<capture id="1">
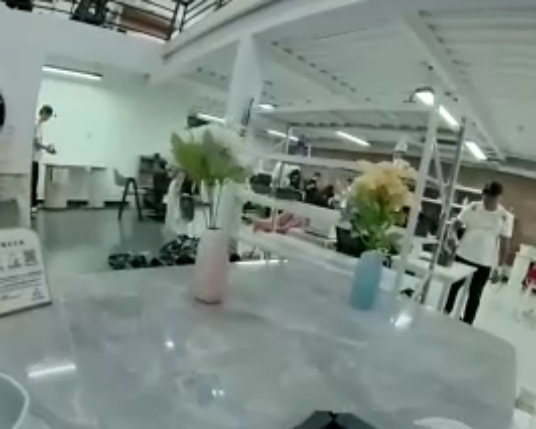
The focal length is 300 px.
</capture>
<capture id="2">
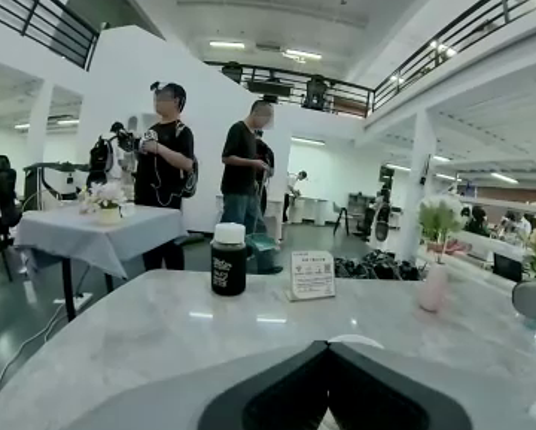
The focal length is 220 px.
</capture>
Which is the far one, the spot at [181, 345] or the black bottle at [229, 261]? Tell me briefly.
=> Looks like the black bottle at [229, 261].
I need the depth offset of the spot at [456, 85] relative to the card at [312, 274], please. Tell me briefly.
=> 1319 millimeters behind.
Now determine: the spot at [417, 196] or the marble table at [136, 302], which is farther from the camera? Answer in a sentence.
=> The spot at [417, 196] lies farther out.
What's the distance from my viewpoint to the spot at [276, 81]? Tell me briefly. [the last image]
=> Around 4974 millimeters.
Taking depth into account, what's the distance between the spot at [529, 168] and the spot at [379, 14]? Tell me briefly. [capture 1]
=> Around 4745 millimeters.
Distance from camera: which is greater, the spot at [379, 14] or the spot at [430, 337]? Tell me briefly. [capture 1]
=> Farther: the spot at [379, 14]
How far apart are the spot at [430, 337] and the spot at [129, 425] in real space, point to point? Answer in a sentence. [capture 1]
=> My estimate is 478 millimeters.
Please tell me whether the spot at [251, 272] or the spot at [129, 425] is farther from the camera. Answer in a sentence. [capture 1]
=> It's the spot at [251, 272].
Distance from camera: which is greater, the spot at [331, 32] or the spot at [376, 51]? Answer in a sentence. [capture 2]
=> It's the spot at [331, 32].
